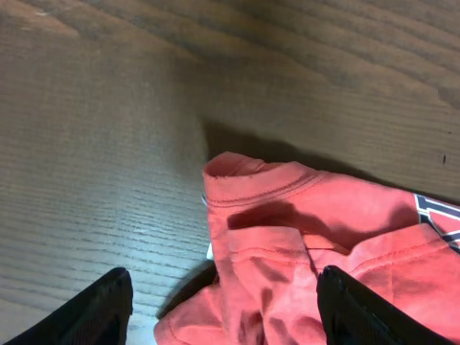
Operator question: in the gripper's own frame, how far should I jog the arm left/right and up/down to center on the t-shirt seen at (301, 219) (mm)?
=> 50 millimeters to the right, 44 millimeters down.
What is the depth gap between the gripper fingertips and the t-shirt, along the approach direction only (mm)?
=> 98 millimeters.
